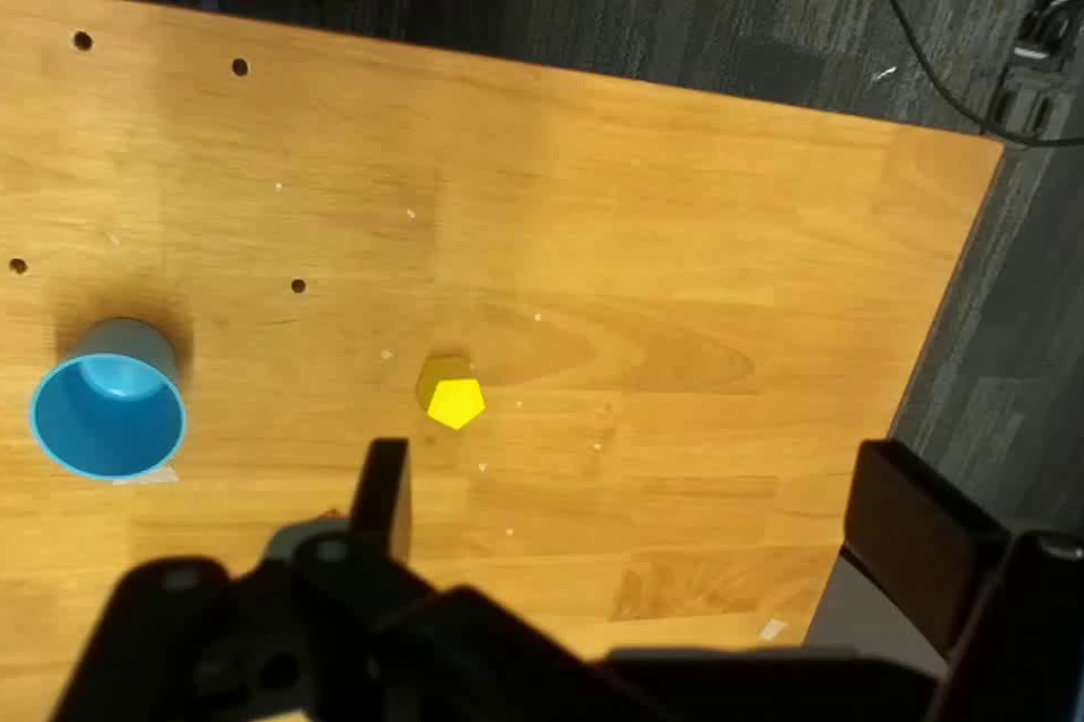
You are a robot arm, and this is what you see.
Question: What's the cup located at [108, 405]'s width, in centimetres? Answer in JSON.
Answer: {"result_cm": 10}

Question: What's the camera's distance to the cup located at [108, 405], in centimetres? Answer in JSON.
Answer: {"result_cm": 53}

